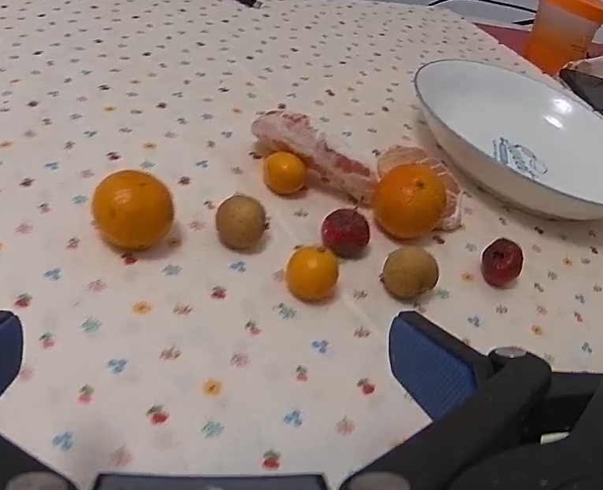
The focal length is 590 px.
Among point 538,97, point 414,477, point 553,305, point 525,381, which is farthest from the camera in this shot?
point 538,97

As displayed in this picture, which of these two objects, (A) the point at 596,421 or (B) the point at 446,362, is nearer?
(A) the point at 596,421

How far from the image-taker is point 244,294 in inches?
10.69

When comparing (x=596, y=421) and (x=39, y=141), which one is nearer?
(x=596, y=421)

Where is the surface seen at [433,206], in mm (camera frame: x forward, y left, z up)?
(315, -72, 20)

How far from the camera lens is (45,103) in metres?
0.355

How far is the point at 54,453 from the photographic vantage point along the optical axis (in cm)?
18.7

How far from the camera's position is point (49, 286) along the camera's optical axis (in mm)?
243

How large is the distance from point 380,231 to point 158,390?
0.541 ft

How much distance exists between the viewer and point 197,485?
0.063m

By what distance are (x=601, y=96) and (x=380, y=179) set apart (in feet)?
1.357

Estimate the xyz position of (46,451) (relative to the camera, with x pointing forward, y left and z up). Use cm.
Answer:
(18.7, 8.8, -7.7)

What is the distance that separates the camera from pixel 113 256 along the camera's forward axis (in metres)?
0.269

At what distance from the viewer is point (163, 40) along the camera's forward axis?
470mm

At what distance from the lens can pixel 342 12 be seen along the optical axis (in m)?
0.638

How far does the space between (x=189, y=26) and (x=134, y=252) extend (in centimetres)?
31.3

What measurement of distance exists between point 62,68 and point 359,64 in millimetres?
265

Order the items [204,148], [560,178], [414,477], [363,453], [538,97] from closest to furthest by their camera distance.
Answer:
1. [414,477]
2. [363,453]
3. [204,148]
4. [560,178]
5. [538,97]

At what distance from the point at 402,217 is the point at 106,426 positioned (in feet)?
0.616

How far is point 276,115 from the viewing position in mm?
337

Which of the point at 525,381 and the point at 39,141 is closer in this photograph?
the point at 525,381

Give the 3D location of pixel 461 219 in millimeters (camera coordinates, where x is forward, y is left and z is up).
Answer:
(363, -102, 14)

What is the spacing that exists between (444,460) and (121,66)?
411 millimetres
